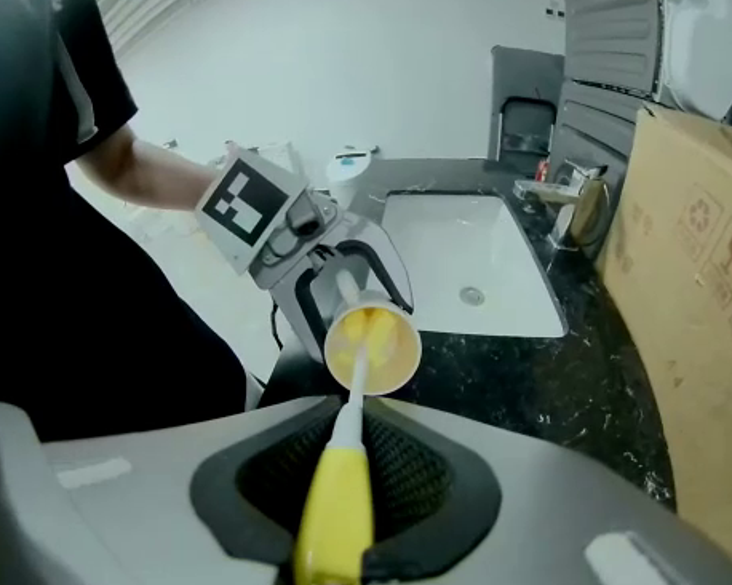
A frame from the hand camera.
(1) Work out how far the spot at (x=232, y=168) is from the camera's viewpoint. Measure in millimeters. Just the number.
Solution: 155
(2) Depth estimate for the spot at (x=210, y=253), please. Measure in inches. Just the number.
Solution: 84.0
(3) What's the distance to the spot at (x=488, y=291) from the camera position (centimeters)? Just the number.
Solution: 35.5
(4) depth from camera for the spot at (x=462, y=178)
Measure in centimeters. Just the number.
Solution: 63.0
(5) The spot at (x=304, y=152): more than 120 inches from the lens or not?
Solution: No
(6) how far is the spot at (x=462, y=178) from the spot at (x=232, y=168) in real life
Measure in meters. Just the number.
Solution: 0.654
